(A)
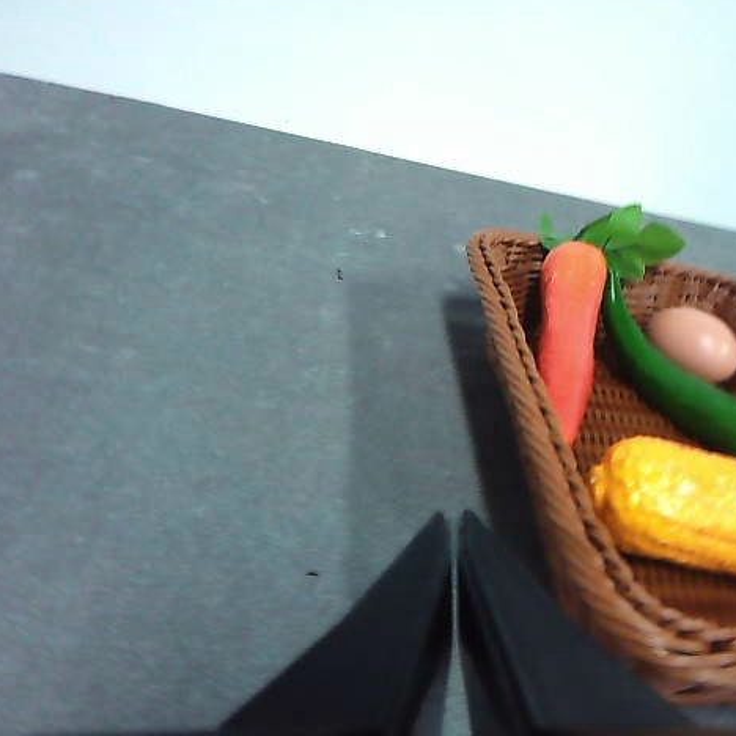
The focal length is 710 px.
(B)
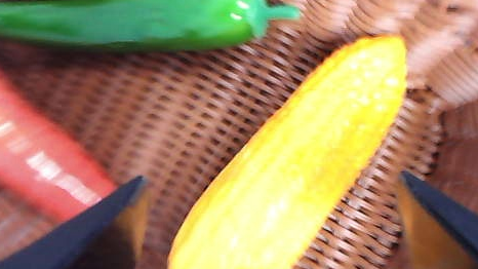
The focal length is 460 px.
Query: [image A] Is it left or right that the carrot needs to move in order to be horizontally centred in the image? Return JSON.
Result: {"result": "left"}
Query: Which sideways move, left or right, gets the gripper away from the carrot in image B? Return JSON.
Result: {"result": "right"}
